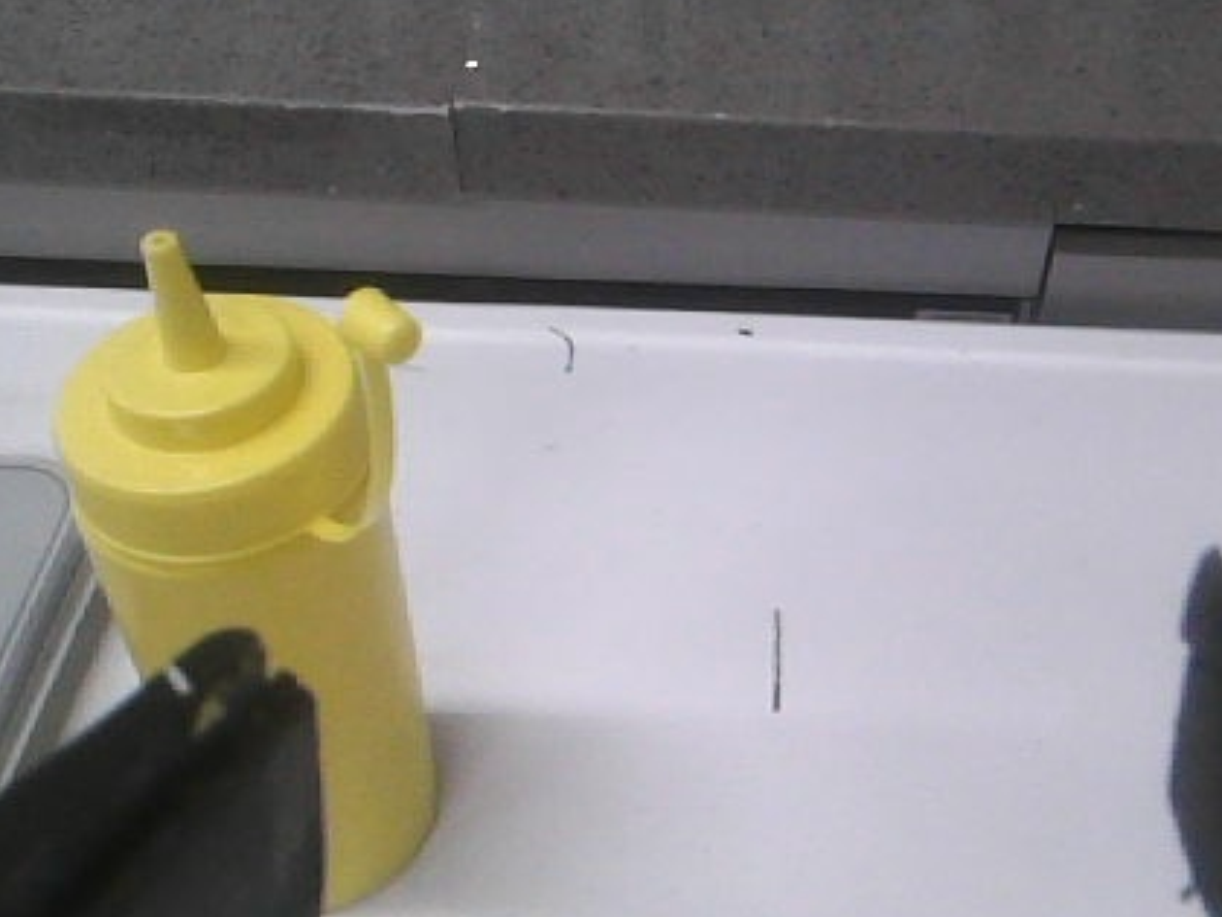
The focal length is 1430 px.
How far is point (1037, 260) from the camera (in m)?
0.55
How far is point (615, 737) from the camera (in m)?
0.42
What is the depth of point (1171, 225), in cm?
52.1
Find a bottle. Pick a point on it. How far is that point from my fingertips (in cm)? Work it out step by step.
Where the fingertips would meet: at (743, 723), depth ~ 11.7 cm
Bottle: at (228, 423), depth ~ 27.5 cm
Ahead = object depth - fingertip depth = 27.5 - 11.7 = 15.8 cm
Right of the fingertips ~ -9.5 cm
Down from the fingertips ~ -1.4 cm
Straight-line distance = sqrt(ahead**2 + right**2 + down**2) = sqrt(15.8**2 + (-9.5)**2 + (-1.4)**2) = 18.5 cm
